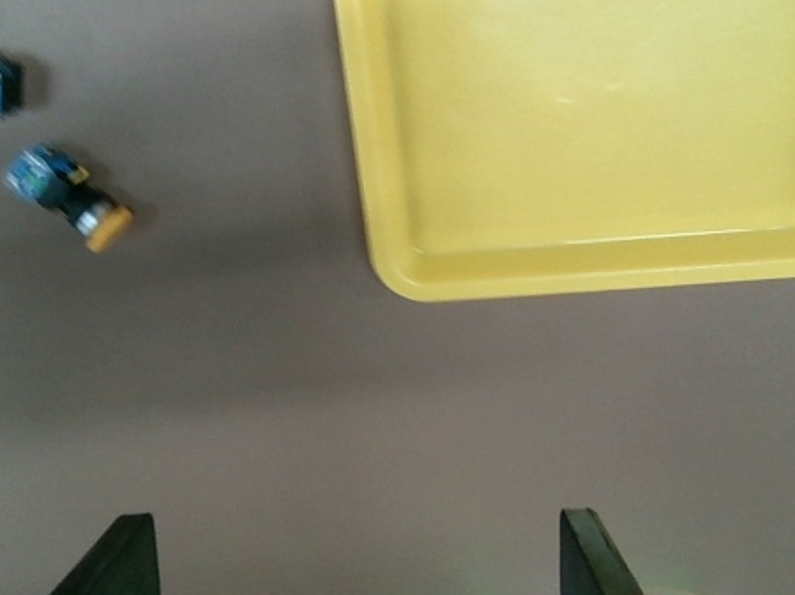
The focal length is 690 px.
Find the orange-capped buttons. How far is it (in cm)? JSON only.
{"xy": [69, 193], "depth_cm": 46.6}
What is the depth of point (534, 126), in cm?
44.8
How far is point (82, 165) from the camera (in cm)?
48.3
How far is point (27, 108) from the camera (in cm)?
46.9
